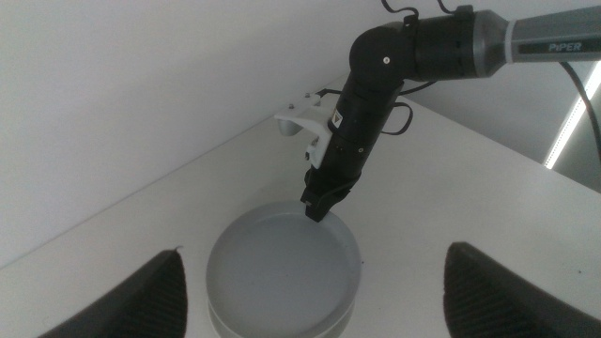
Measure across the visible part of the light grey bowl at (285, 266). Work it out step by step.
Actual span ≈ 18.7 cm
Opposite edges: (207, 269), (360, 269)
Span in the image = 360 - 207 = 153 px
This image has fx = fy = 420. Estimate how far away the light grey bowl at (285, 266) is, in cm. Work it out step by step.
Distance = focal length · actual span / span in the image = 420 · 18.7 / 153 = 51.3 cm
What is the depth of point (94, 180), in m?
0.62
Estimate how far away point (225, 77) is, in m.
0.70
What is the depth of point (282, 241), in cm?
54.8
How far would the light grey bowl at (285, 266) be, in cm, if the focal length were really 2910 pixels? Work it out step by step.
Distance = focal length · actual span / span in the image = 2910 · 18.7 / 153 = 355.7 cm
